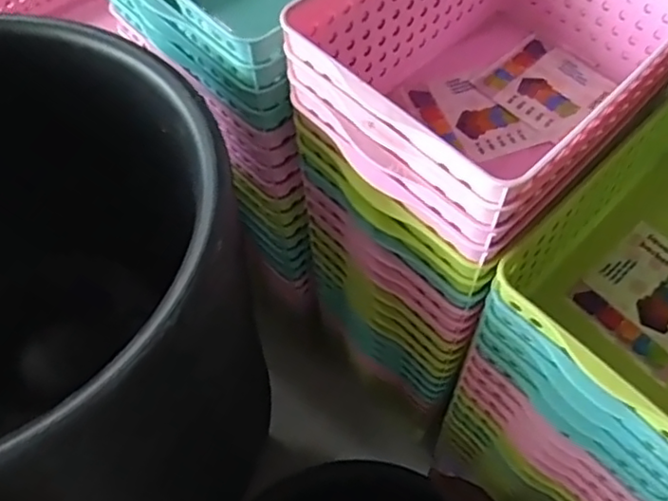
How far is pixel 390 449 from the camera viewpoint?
84.3 centimetres

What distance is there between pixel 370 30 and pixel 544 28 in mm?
184

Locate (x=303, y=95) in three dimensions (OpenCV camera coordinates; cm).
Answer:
(-1.9, -10.1, 40.2)

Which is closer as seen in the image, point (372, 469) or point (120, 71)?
point (120, 71)

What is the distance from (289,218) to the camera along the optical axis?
0.59 metres

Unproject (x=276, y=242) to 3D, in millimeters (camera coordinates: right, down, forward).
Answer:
(-55, -10, 633)

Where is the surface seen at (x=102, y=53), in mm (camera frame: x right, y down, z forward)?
(-151, -130, 416)

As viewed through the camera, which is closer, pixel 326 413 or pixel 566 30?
pixel 566 30

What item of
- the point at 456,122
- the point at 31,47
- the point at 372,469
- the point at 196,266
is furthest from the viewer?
the point at 372,469

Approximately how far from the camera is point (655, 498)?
39.2 centimetres

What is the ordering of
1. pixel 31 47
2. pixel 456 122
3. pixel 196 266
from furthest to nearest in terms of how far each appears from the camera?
1. pixel 456 122
2. pixel 31 47
3. pixel 196 266

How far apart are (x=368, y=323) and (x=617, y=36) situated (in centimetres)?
33.4

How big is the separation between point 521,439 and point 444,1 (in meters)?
0.35

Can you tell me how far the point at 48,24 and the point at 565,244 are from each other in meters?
0.40

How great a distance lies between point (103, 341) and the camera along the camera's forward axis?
532mm

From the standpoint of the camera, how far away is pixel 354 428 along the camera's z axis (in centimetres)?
85.2

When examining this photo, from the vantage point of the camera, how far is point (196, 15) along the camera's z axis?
0.42 metres

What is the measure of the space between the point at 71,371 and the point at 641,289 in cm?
44.1

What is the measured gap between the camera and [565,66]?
49.7cm

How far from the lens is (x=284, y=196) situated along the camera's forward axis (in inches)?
21.89

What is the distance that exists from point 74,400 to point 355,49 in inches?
10.99

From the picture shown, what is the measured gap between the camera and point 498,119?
48.1 cm

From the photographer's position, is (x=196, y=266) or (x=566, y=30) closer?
(x=196, y=266)
